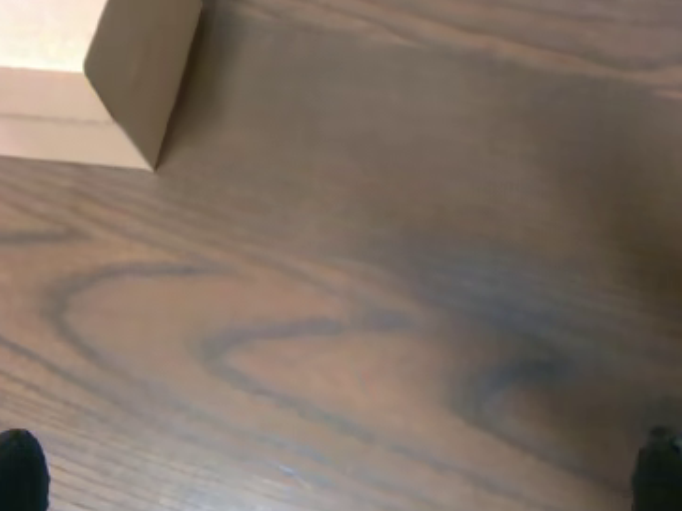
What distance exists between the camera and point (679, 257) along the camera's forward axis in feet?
1.092

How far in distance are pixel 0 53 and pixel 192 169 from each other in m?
0.122

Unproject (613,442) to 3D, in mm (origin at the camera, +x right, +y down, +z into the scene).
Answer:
(135, 93, 301)

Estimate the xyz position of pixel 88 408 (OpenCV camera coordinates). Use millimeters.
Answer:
(-134, 82, 322)

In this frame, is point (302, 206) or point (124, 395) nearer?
point (124, 395)

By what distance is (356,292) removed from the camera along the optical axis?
337 mm

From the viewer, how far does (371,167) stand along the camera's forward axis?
0.365 m

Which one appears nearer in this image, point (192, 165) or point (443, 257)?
point (443, 257)

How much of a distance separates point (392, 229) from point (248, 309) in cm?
9.4

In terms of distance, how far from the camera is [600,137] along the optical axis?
0.362m

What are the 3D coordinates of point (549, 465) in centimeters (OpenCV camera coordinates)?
(10.3, 10.3, 29.9)

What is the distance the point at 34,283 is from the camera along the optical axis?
0.350 metres

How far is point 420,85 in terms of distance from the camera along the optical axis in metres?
0.384

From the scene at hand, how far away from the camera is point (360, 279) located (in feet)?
1.114

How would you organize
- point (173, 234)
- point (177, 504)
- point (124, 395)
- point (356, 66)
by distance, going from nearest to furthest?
point (177, 504) → point (124, 395) → point (173, 234) → point (356, 66)

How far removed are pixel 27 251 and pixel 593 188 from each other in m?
0.334

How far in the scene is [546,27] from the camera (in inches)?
15.52

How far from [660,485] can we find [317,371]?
9.54 inches

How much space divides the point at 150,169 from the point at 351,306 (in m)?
0.151

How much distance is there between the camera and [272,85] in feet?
1.284

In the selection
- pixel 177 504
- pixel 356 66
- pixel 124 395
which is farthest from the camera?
pixel 356 66

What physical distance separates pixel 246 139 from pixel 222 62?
6.3cm
